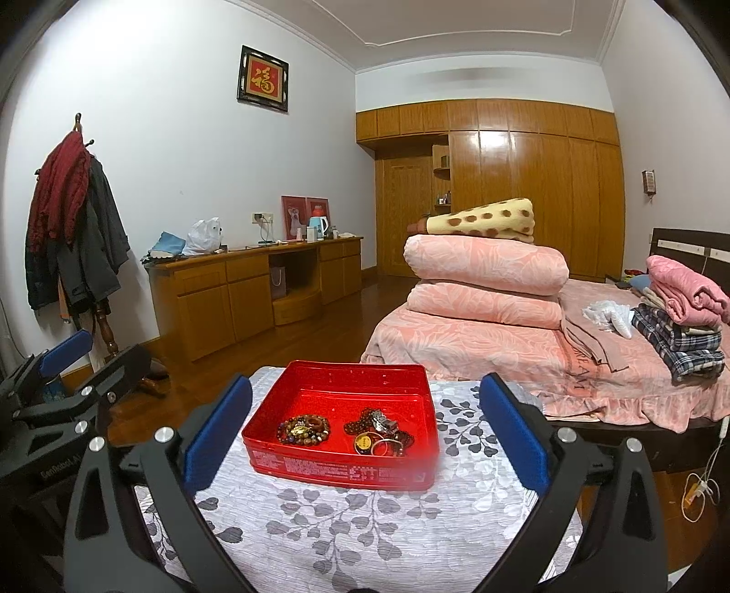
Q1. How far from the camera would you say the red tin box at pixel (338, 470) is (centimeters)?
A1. 29.2 centimeters

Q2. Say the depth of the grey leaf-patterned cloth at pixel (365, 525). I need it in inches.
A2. 9.6 inches

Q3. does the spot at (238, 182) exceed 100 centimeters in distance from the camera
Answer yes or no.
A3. yes

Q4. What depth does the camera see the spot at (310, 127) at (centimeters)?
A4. 269.2 centimeters

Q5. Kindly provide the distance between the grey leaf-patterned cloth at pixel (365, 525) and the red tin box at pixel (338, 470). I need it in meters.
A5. 0.078 meters

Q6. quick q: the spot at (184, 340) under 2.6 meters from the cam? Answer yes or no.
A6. yes

